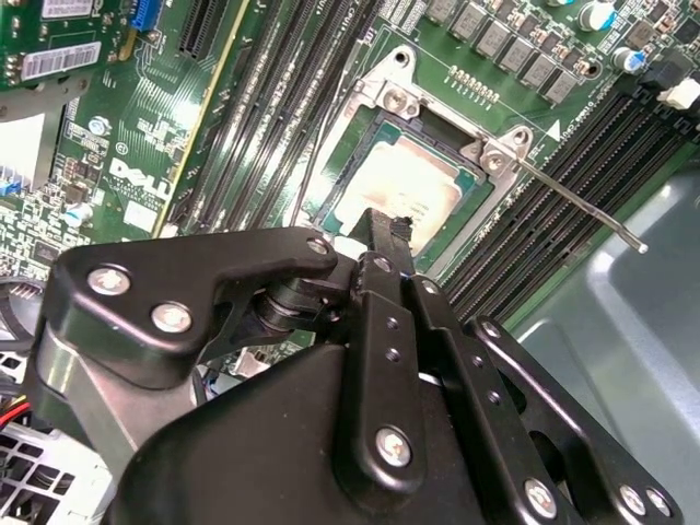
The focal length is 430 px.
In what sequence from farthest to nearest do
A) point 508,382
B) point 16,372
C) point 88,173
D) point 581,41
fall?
1. point 16,372
2. point 88,173
3. point 581,41
4. point 508,382

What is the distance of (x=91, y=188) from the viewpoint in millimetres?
191

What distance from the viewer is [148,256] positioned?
0.079 meters

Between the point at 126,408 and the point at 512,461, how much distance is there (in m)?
0.061

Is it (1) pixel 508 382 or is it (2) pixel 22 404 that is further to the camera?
(2) pixel 22 404

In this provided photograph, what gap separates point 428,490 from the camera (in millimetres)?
66

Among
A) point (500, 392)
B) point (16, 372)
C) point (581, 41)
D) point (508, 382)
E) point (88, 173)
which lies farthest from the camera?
point (16, 372)

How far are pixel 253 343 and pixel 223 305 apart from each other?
0.056 ft

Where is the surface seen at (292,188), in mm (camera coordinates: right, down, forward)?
(-24, -31, 185)

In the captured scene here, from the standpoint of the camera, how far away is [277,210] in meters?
0.190

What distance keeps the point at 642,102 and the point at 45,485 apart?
1.034ft

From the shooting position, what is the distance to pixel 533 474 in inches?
2.79

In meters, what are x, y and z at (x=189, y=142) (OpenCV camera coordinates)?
(-0.053, -0.039, 0.143)

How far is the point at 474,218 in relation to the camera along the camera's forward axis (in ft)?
0.615

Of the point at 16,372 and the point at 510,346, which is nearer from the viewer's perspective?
the point at 510,346

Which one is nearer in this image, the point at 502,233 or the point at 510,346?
the point at 510,346

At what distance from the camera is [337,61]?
0.158m

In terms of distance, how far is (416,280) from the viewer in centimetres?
12.8

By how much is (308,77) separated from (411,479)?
14.4 cm

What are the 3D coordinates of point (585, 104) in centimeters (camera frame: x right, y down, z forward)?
(9.0, -5.9, 16.2)

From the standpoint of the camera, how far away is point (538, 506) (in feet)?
0.210

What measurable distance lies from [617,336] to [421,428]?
0.134 metres
